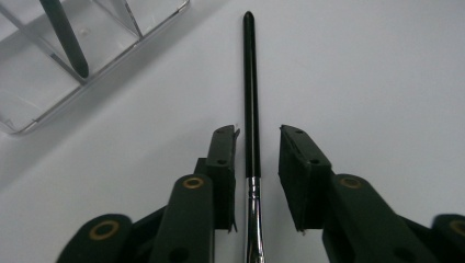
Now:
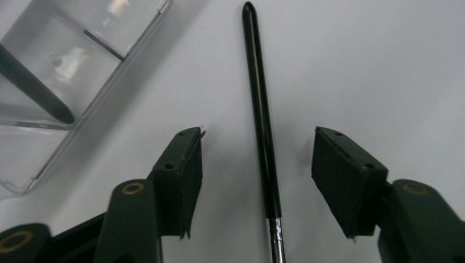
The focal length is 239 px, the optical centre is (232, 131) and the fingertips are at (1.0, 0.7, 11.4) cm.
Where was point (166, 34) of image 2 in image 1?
[180, 26]
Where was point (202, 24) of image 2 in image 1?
[210, 23]
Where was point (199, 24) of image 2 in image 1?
[208, 23]
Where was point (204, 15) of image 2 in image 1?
[213, 18]
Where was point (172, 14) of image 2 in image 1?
[188, 14]
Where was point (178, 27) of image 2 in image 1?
[191, 24]
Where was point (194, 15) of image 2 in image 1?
[205, 17]
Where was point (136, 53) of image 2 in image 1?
[154, 36]
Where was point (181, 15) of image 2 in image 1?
[195, 16]
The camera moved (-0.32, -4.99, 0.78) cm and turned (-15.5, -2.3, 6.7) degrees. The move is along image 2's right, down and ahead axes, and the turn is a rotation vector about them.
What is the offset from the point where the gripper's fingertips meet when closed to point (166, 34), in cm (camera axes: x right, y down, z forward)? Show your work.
Match in image 1: (180, 26)
Lens distortion: small
Corrected for the turn = (180, 26) rotated by (15.5, 2.3, -6.7) degrees = (164, -54)
Shift in y = -54 - 34 = -88 px
Pixels from centre = -54 - 131 = -185 px
Depth = (focal length × move down - pixels from centre × move ahead) / shift = (239 × (-4.99) - (-185) × 0.78) / (-88) = (-1192.61 - (-144.3)) / (-88) = -1048.31 / (-88) = 11.9 cm
Right of the camera = (x - centre x) × depth / focal length = (166 - 232) × 11.9 / 239 = -3.3 cm
Down from the camera = (y - centre y) × depth / focal length = (34 - 131) × 11.9 / 239 = -4.8 cm
From the fingertips = (right, down, depth) - fingertips = (-3.3, -4.8, 11.9) - (1.0, 0.7, 11.4) = (-4.3, -5.5, 0.5) cm
If I closed now, would that point be between the fingertips? no
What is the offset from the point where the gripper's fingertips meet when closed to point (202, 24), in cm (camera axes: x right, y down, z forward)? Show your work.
Match in image 1: (210, 23)
Lens distortion: small
Corrected for the turn = (210, 23) rotated by (15.5, 2.3, -6.7) degrees = (198, -64)
Shift in y = -64 - 24 = -88 px
Pixels from centre = -64 - 131 = -195 px
Depth = (focal length × move down - pixels from centre × move ahead) / shift = (239 × (-4.99) - (-195) × 0.78) / (-88) = (-1192.61 - (-152.1)) / (-88) = -1040.51 / (-88) = 11.8 cm
Right of the camera = (x - centre x) × depth / focal length = (202 - 232) × 11.8 / 239 = -1.5 cm
Down from the camera = (y - centre y) × depth / focal length = (24 - 131) × 11.8 / 239 = -5.3 cm
From the fingertips = (right, down, depth) - fingertips = (-1.5, -5.3, 11.8) - (1.0, 0.7, 11.4) = (-2.5, -6.0, 0.4) cm
If I closed now, would that point be between the fingertips? no
